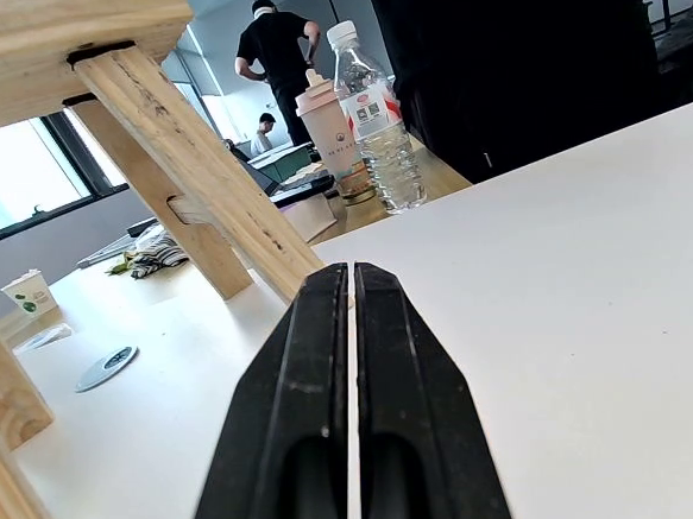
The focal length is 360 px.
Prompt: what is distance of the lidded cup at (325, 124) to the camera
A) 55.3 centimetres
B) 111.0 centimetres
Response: A) 55.3 centimetres

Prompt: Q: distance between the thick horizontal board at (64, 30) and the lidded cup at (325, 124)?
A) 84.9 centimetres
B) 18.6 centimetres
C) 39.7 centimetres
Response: C) 39.7 centimetres

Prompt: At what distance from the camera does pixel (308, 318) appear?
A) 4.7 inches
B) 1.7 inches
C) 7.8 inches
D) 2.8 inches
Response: D) 2.8 inches

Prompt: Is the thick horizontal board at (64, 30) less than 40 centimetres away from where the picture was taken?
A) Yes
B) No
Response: A) Yes

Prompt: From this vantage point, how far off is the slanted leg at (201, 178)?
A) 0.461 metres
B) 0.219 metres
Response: B) 0.219 metres

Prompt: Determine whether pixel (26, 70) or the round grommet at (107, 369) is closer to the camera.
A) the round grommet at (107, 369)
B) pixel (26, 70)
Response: B) pixel (26, 70)

